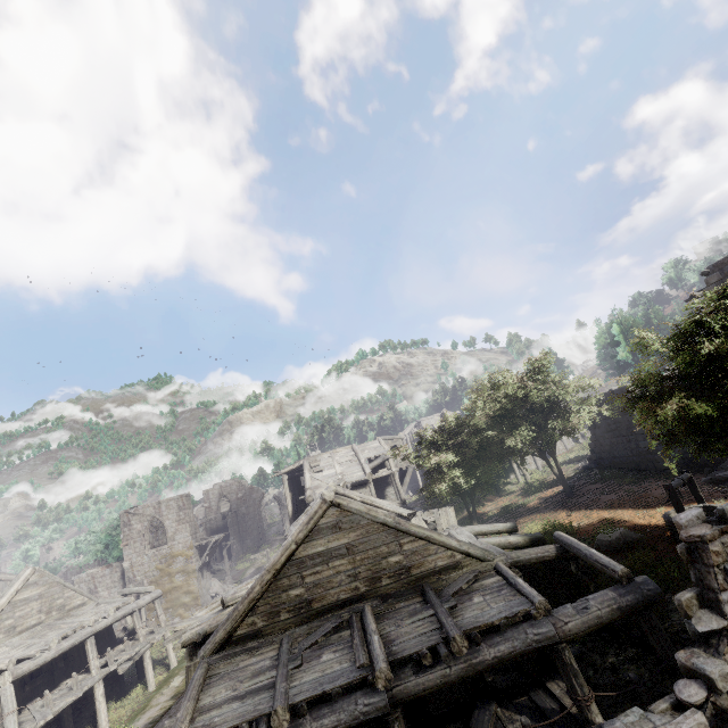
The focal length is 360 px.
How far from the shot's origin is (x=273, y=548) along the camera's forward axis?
52.8 meters

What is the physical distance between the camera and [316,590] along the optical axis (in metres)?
10.5

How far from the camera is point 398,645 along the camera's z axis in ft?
28.5

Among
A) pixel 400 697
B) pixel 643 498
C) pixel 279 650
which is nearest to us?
pixel 400 697

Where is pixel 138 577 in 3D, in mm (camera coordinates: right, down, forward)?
(-21071, 19904, 33969)

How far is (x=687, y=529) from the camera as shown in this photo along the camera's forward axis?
7902mm

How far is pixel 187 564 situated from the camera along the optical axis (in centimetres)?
3491

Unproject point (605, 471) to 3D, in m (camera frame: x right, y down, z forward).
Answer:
(15.71, 6.99, 23.66)

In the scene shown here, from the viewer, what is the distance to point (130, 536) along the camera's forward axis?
3494cm

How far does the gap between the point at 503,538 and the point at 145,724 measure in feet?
66.4

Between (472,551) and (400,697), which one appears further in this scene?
(472,551)

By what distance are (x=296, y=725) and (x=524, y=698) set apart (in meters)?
6.13

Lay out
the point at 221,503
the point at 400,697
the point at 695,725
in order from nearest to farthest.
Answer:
the point at 695,725 → the point at 400,697 → the point at 221,503

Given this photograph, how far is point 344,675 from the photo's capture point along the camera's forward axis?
8.16 metres

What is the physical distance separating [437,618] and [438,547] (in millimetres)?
2047

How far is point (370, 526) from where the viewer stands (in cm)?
1103

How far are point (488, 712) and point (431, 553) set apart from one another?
3711 mm

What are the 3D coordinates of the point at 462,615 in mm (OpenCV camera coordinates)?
(2473, 6332, 9148)

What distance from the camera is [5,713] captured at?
14789 millimetres

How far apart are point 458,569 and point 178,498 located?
34390 millimetres

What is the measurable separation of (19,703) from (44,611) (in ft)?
13.4

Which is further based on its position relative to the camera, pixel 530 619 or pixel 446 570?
pixel 446 570

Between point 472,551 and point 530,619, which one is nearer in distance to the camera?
point 530,619
